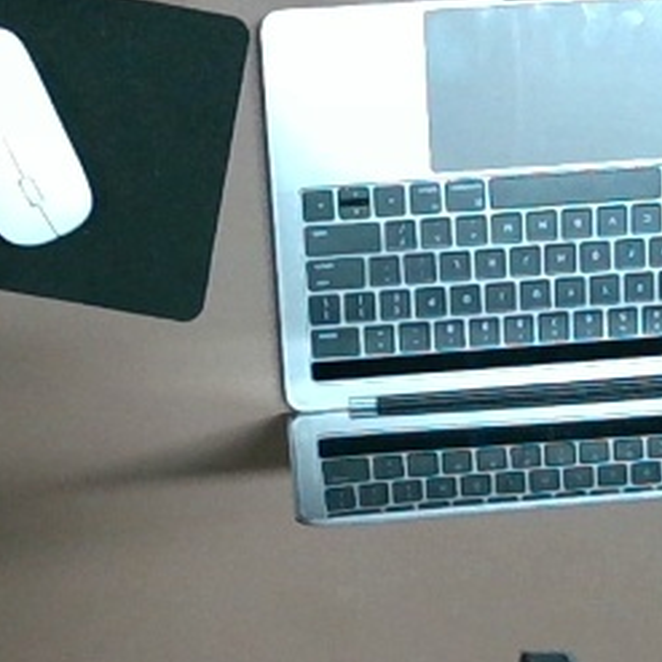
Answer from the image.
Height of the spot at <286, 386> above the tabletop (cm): 0
